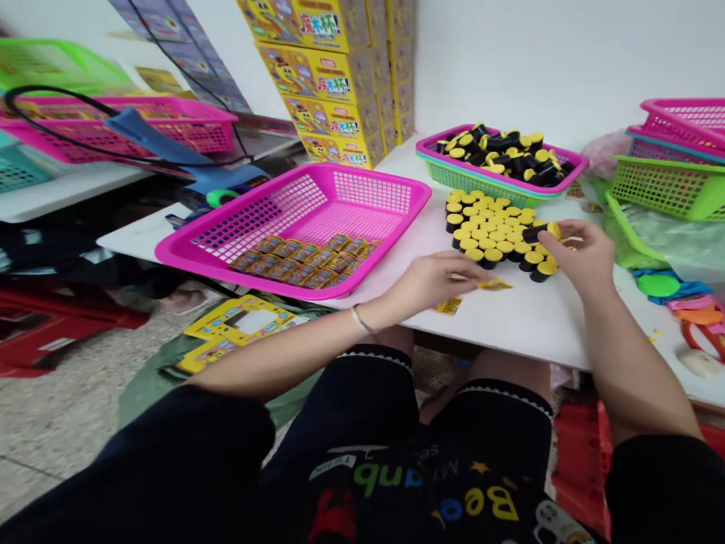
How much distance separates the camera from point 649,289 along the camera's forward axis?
0.930 ft

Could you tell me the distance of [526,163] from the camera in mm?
411

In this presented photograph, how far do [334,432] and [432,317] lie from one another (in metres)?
0.322

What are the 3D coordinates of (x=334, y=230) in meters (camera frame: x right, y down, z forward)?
(-0.047, -0.106, 0.516)

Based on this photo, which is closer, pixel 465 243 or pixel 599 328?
pixel 599 328

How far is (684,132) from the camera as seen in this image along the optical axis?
0.201 metres

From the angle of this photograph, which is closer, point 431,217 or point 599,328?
point 599,328

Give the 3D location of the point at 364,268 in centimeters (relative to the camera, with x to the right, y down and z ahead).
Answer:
(0.5, -0.6, 32.4)

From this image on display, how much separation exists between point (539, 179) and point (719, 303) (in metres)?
0.423

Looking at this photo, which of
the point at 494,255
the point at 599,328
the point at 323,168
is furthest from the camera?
the point at 323,168

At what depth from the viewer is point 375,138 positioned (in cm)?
60.9

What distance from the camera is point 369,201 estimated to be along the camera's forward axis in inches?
21.27

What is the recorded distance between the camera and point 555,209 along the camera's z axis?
0.488 m

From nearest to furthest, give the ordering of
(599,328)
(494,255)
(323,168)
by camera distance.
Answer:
(599,328) → (494,255) → (323,168)

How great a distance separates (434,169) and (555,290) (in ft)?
1.414

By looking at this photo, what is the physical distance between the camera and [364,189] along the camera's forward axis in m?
0.526

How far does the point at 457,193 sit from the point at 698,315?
1.680 feet

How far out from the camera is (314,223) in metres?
0.530

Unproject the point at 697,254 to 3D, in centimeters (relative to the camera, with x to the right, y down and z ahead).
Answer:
(47.6, -3.4, 21.7)

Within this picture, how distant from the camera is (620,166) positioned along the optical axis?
30.7 cm

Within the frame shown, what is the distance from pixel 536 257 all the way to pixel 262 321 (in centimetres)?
88.3

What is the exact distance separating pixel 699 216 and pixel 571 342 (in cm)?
29.7
